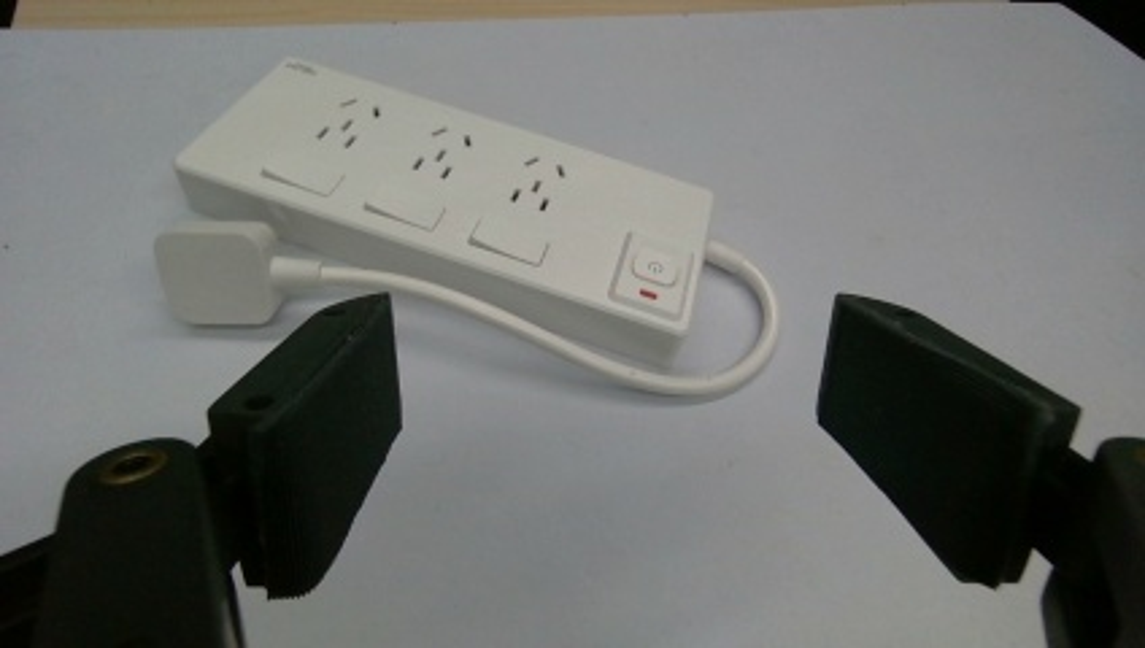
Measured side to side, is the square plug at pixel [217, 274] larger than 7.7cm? No.
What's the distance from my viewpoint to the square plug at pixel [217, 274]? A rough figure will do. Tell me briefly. 20cm from the camera.
